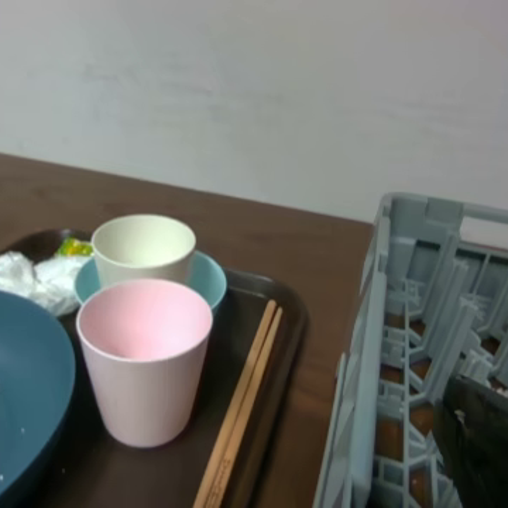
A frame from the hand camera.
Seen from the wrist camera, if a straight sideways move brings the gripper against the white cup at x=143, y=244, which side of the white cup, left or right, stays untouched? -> left
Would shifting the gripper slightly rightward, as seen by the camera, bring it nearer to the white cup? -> no
